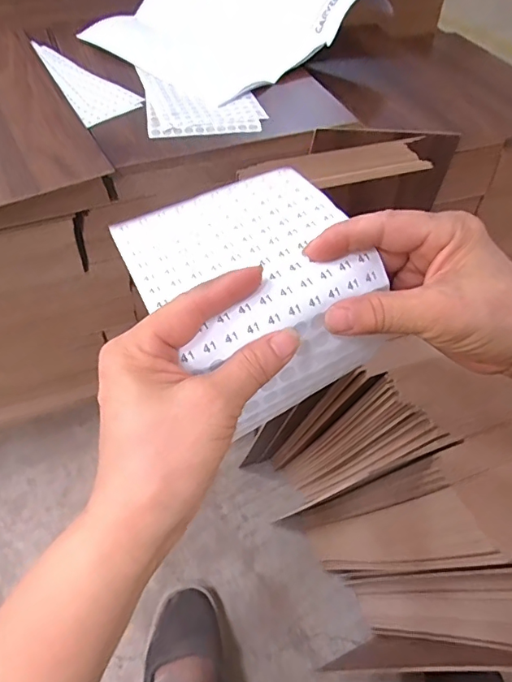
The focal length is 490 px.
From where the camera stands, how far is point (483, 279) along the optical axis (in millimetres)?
243

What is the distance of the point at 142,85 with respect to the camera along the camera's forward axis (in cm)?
61.1

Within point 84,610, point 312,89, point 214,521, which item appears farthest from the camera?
point 214,521

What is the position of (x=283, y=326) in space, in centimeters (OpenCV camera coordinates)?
(1.4, -0.7, 25.3)

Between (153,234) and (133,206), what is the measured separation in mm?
277

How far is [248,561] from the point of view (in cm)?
68.3

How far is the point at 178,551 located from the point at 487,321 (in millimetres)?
591

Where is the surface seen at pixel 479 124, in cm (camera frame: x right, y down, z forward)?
(30.7, -29.8, 67.6)

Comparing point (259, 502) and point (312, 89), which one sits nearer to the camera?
point (312, 89)

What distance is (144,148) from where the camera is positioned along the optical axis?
52.1 cm

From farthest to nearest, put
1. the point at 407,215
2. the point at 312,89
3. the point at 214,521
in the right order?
the point at 214,521 > the point at 312,89 > the point at 407,215

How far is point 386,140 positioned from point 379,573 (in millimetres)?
494

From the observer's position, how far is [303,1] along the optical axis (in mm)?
697

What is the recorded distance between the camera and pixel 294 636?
62.9cm

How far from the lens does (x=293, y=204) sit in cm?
29.8

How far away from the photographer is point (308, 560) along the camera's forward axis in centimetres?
67.6

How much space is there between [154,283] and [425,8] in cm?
102.5

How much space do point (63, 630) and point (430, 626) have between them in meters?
0.405

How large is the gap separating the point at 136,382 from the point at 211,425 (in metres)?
0.038

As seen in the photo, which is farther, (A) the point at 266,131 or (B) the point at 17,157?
(A) the point at 266,131

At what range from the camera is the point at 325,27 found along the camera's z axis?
676 millimetres

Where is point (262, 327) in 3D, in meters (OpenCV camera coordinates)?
(0.004, -0.007, 0.251)

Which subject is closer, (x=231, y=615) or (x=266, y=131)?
(x=266, y=131)
